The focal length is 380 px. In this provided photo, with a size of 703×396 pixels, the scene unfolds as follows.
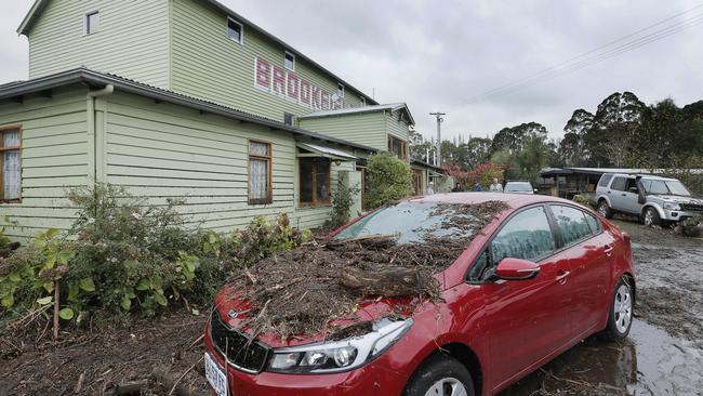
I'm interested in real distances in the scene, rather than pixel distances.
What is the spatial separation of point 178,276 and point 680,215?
48.0ft

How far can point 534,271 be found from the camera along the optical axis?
2307 millimetres

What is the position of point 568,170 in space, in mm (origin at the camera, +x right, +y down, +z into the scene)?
(17754, -2258, 31125)

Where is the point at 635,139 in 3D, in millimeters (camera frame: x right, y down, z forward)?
(26861, -5577, 35969)

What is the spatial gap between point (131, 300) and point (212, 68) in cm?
1111

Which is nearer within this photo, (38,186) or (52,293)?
(52,293)

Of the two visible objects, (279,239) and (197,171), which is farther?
(197,171)

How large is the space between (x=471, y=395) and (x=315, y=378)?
0.97 m

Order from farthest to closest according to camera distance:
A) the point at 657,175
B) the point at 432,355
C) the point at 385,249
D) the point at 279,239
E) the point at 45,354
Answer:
the point at 657,175 → the point at 279,239 → the point at 45,354 → the point at 385,249 → the point at 432,355

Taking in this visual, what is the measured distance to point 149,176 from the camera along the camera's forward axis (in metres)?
6.86

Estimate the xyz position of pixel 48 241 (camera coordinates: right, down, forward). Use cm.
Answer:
(-332, 48, 416)

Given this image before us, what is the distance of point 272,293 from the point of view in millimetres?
2273

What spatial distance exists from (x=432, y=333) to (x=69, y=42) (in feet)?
55.7

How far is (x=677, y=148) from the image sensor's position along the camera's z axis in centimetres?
3238

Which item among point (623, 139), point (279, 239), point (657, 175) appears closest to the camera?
point (279, 239)

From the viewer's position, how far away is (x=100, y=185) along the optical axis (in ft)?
15.2

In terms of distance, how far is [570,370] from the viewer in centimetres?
314

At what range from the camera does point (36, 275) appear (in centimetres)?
411

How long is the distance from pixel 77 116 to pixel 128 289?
144 inches

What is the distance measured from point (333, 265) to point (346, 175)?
10.4m

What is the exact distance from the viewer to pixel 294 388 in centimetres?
174

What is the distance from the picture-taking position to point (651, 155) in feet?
101

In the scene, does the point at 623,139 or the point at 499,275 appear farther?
the point at 623,139
